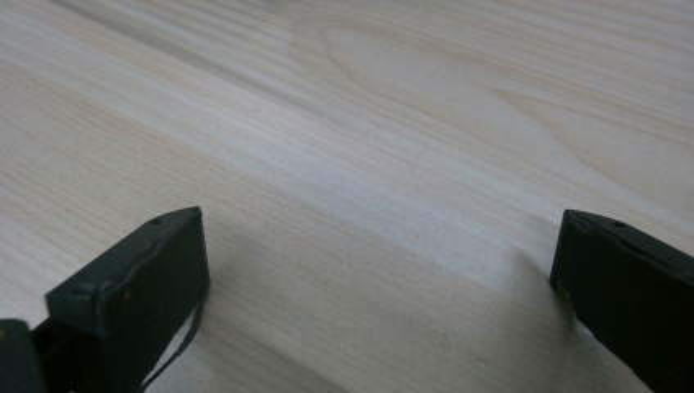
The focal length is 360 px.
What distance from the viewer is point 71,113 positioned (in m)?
0.124

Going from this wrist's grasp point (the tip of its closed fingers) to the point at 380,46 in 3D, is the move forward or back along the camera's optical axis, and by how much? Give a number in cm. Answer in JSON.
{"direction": "forward", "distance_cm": 2.8}

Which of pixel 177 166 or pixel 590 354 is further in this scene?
pixel 177 166

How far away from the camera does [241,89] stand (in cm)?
13.0

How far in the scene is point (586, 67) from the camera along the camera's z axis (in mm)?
135

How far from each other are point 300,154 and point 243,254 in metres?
0.037

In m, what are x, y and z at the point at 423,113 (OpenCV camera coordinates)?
(0.027, -0.029, 0.124)

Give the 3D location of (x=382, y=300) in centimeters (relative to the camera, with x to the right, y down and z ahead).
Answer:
(1.0, 2.8, 9.5)

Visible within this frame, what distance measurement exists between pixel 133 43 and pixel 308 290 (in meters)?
0.123

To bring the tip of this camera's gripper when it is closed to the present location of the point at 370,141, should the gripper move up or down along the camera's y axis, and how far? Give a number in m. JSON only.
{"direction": "up", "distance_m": 0.025}

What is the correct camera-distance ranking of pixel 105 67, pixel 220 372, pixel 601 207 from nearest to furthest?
pixel 220 372, pixel 601 207, pixel 105 67

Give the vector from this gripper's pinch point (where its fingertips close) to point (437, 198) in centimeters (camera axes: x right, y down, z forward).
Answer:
(1.9, -0.6, -0.3)

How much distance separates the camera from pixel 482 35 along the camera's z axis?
0.469 ft

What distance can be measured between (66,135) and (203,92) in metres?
0.047

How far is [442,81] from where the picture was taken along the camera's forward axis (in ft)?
0.431

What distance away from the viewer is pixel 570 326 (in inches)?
3.62

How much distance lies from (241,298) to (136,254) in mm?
39

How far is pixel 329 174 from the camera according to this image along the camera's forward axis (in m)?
0.113

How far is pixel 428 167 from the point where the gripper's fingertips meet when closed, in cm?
2.3

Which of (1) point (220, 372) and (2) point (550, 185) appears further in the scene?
(2) point (550, 185)

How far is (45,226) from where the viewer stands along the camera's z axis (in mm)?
105

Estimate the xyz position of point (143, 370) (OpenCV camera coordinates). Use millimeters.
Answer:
(-35, 30, 61)

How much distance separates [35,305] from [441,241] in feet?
0.367

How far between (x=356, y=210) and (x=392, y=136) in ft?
0.098

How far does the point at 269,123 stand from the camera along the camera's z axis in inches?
4.81

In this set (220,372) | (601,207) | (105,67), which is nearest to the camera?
(220,372)

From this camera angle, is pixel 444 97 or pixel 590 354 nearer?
pixel 590 354
